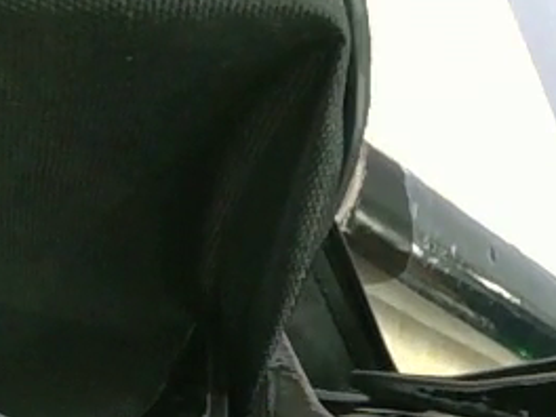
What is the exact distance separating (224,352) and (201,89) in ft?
0.13

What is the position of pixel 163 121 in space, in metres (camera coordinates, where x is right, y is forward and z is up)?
(-0.014, 0.107, 0.010)

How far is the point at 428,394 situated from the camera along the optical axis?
0.797ft

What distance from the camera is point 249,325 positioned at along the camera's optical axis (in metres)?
0.12

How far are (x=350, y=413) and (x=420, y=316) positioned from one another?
0.834 ft

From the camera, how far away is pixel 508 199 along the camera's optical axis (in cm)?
67.4

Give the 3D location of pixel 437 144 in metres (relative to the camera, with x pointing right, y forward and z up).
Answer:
(0.104, 0.611, 0.042)

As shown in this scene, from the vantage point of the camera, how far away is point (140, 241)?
12.1 centimetres

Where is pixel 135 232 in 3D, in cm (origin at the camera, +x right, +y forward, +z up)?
(-1.9, 12.0, -0.3)

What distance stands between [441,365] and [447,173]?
0.14 meters

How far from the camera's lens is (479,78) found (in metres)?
0.68

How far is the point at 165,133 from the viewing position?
0.355 ft

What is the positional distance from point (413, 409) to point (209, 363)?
0.450 ft

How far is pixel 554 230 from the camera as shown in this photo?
728 mm

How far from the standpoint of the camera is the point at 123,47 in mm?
97

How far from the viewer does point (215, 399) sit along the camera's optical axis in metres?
0.11
